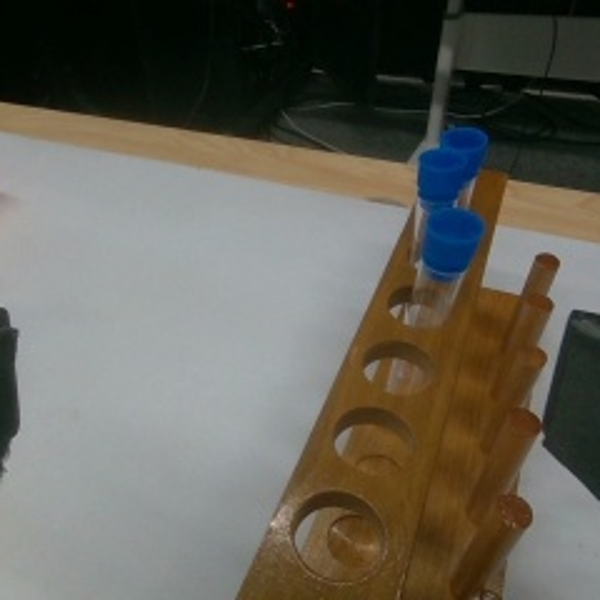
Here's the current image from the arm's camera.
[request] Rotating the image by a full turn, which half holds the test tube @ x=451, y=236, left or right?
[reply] right
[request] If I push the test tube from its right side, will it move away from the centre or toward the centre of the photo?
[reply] toward the centre
